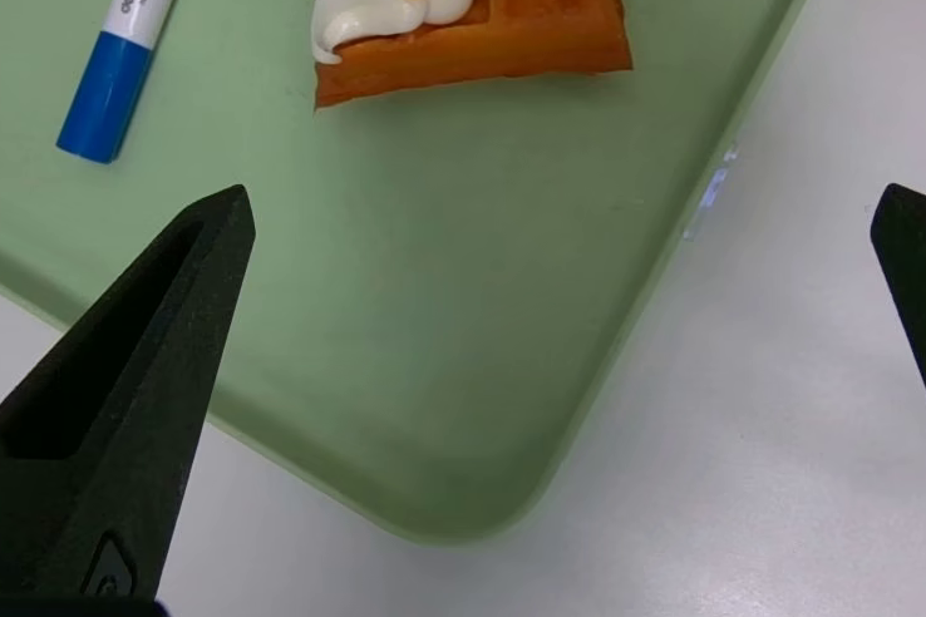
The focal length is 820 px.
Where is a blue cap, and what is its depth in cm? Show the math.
Pixel: (117, 64)
Opposite edges: (83, 156), (128, 41)
Size in the image = √((128 - 83)² + (156 - 41)²) = 123 px
Actual size ≈ 3.7 cm
Depth = focal length × actual size / size in the image = 820 × 3.7 / 123 = 24.7 cm
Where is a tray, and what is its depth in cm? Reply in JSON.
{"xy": [474, 208], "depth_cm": 23.7}
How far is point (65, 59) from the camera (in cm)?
26.1
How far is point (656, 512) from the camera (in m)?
0.226
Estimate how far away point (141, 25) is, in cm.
24.3
